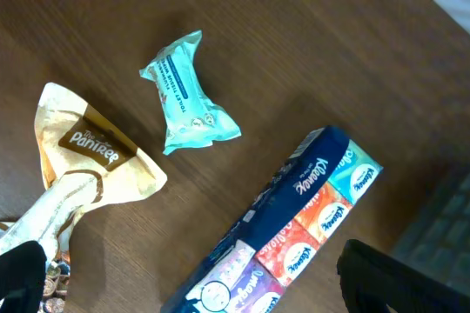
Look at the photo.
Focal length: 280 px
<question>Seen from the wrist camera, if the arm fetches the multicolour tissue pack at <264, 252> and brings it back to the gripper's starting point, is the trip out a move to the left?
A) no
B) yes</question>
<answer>A</answer>
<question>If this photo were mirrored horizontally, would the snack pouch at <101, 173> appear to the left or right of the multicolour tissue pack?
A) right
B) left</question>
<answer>A</answer>
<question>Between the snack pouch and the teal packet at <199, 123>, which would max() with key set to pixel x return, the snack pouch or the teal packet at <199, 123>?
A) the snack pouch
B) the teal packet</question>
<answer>B</answer>
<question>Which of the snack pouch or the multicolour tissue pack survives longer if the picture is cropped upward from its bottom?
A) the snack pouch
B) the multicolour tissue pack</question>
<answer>A</answer>
